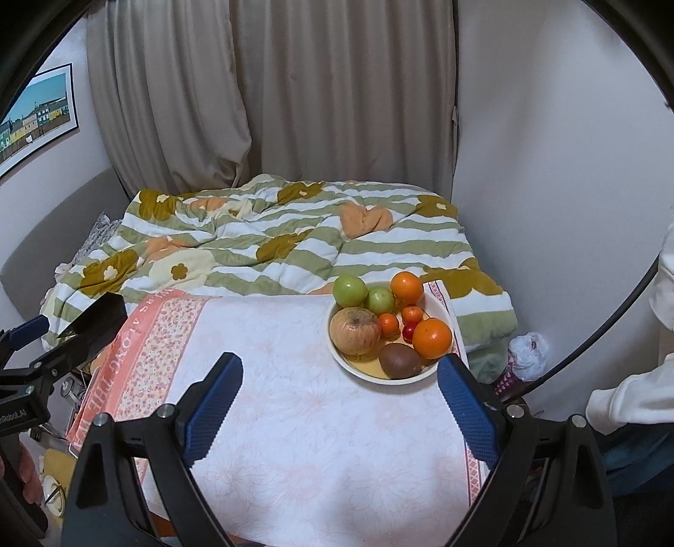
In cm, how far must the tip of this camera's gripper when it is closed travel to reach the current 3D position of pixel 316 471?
23.8

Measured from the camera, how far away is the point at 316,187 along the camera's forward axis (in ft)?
4.123

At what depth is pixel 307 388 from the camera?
351 millimetres

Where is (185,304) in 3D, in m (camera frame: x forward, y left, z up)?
(0.474, 0.317, -0.037)

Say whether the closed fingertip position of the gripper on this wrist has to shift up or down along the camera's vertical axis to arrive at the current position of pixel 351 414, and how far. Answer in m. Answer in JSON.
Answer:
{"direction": "down", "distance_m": 0.136}

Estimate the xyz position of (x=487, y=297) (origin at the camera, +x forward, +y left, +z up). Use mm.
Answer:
(566, -371, -26)

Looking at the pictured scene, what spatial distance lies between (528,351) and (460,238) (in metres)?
0.479

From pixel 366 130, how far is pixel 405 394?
1.334 metres

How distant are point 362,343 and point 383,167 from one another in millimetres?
1323

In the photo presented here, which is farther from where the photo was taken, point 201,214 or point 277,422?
point 201,214

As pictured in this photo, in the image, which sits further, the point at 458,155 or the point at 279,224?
the point at 458,155

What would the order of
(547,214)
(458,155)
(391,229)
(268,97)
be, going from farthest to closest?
(458,155)
(268,97)
(391,229)
(547,214)

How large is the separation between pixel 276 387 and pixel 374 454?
0.169 metres

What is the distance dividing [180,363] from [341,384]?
28.1cm

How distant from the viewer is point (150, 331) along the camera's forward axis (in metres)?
0.424

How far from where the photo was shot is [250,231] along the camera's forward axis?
958 mm

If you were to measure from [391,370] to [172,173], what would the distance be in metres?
1.595

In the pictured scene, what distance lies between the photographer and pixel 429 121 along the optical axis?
1.146 meters

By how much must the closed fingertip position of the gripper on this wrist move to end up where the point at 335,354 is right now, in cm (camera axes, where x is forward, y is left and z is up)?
(22.4, 0.4, -5.7)

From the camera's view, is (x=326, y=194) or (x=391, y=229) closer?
(x=391, y=229)

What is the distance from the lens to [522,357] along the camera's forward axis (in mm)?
627

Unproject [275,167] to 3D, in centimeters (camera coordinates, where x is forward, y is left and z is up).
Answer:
(136.8, 36.5, 70.2)

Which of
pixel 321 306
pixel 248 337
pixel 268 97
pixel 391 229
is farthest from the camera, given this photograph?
pixel 268 97

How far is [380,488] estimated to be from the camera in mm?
243

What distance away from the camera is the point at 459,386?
0.091 m

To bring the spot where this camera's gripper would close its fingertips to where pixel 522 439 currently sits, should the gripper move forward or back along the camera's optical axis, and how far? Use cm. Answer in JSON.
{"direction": "back", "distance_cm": 7.6}

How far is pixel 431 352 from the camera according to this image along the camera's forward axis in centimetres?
32.9
